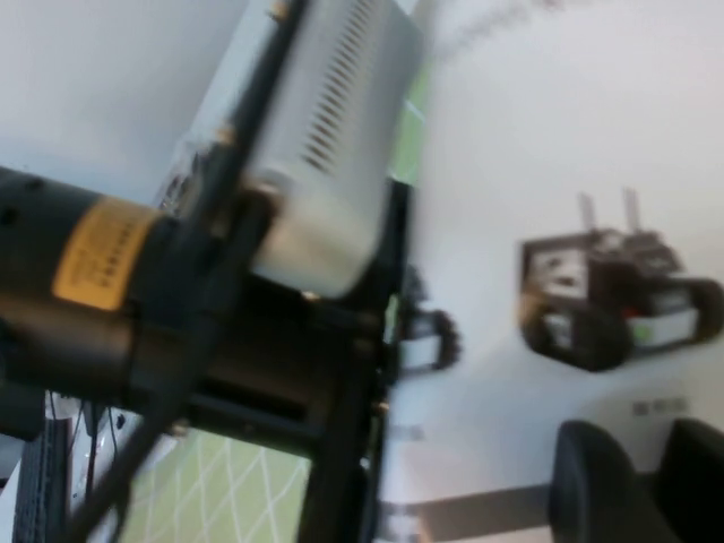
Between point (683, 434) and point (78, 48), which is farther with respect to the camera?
point (78, 48)

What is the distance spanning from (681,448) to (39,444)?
1050mm

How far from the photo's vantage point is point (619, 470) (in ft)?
0.314

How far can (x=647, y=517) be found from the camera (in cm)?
8.4

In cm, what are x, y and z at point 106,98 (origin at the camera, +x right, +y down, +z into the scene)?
(-32.3, -24.1, 88.5)

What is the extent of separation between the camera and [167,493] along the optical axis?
0.536m

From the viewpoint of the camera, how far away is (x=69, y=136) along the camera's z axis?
0.902 meters

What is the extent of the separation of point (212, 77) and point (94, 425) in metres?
0.459

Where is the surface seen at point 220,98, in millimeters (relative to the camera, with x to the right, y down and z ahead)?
(-170, -230, 841)

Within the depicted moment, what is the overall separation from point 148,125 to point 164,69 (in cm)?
7.9

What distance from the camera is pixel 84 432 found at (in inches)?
34.38

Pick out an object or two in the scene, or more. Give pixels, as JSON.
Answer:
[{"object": "page", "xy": [543, 170]}]

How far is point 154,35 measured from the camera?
0.853 metres

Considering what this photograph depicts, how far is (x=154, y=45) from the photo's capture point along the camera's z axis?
86.0cm

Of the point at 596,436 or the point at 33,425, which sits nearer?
the point at 596,436

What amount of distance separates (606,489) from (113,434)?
729 millimetres

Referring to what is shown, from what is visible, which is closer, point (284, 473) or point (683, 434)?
point (683, 434)

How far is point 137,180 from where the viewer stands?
96.2 centimetres
